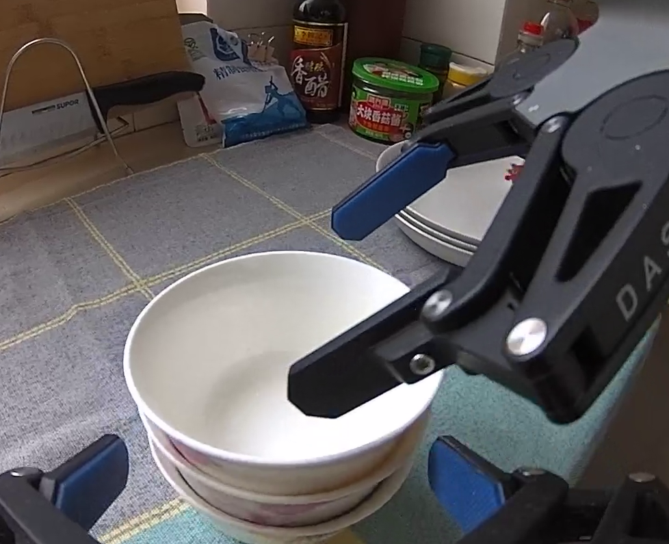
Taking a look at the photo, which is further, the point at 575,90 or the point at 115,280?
the point at 115,280

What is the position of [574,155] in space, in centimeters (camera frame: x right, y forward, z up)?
(5.3, 10.2, 2.6)

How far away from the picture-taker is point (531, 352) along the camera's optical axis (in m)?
0.070

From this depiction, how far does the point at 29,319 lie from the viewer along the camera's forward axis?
0.956ft

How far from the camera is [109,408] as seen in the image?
24.6 cm

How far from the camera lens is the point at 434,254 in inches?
15.25

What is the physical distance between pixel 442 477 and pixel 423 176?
0.114 meters

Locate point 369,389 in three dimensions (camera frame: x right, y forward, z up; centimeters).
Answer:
(0.8, 11.9, -2.8)

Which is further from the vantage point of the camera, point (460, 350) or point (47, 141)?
point (47, 141)

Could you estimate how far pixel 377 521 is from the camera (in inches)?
8.54

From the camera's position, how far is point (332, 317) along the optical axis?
19.9 cm

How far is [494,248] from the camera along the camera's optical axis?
99mm

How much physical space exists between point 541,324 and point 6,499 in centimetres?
10.0

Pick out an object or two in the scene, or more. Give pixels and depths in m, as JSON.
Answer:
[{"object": "green-lidded jar", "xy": [390, 100], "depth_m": 0.557}, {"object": "grey checked cloth", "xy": [11, 298], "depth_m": 0.304}, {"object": "bamboo cutting board", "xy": [3, 33], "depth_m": 0.355}]

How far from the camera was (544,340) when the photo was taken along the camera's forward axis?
7.0cm

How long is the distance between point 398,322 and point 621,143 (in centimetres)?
6.3

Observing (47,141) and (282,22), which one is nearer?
(47,141)

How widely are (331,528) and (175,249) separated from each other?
0.266 meters
